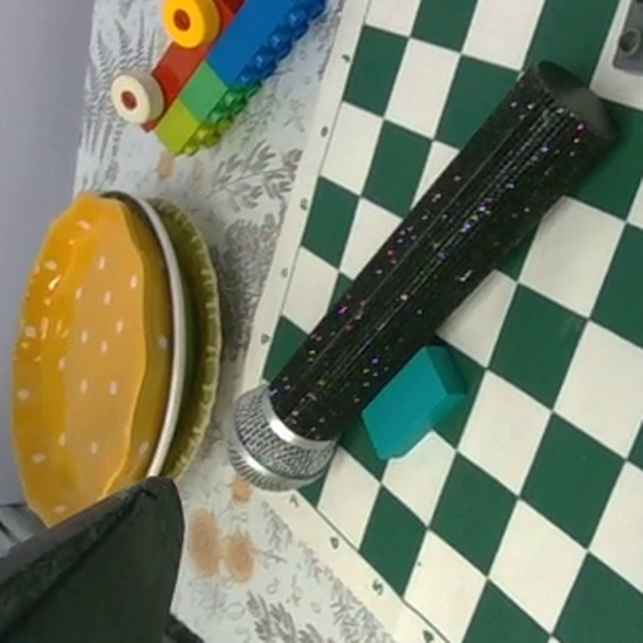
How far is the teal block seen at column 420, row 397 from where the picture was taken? 371 mm.
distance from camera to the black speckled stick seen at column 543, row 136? 300 mm.
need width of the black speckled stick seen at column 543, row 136 36 mm.
